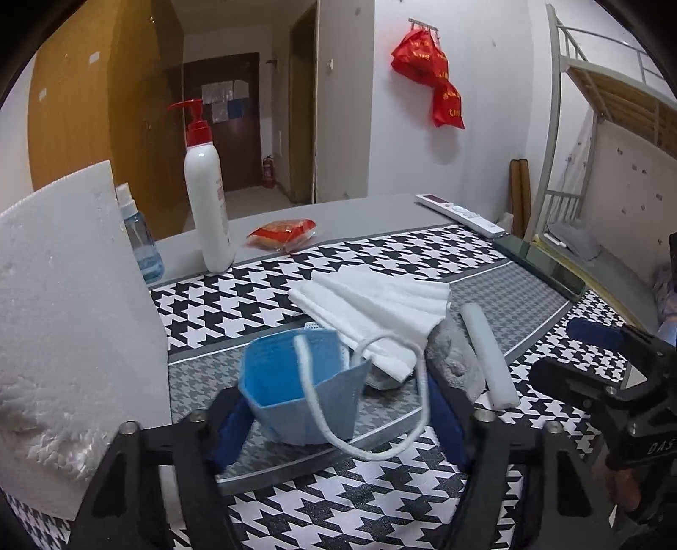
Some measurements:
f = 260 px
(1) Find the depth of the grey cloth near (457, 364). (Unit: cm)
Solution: About 14.6 centimetres
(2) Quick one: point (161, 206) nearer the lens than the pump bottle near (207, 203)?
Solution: No
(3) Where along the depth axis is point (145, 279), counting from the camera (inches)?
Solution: About 10.3 inches
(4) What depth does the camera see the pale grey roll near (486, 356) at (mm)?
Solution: About 176 millimetres
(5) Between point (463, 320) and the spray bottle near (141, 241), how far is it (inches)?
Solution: About 14.3 inches
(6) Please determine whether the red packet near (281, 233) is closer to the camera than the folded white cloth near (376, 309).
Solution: No
